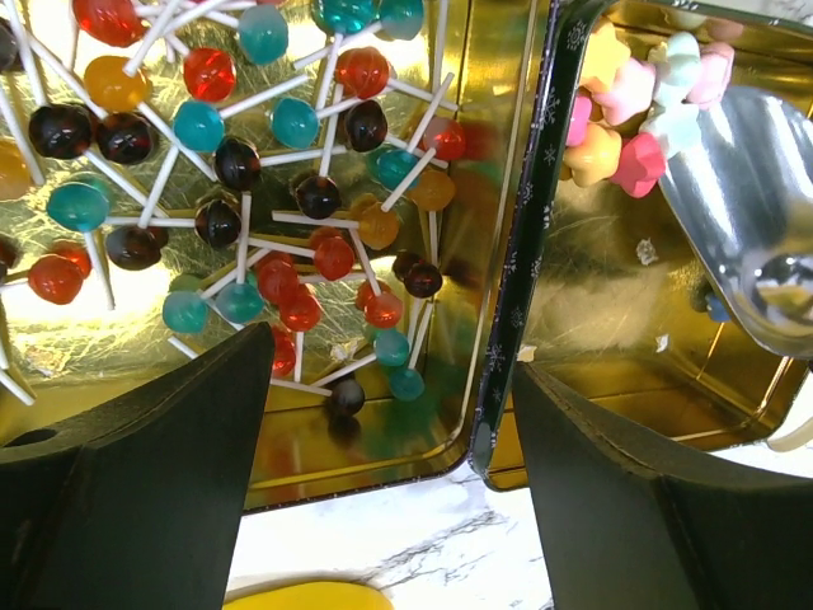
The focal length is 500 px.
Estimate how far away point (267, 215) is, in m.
0.172
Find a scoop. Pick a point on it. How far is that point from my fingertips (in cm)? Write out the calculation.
Where the fingertips would meet: at (388, 373), depth ≈ 14.9 cm
Scoop: at (750, 216), depth ≈ 20.7 cm
Forward = object depth - fingertip depth = 20.7 - 14.9 = 5.8 cm
Right of the fingertips ≈ 14.9 cm
Down from the fingertips ≈ -5.8 cm
Distance = √(forward² + right² + down²) = √(5.8² + 14.9² + (-5.8)²) = 17.0 cm
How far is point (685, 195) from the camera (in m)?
0.209
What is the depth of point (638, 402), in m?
0.250
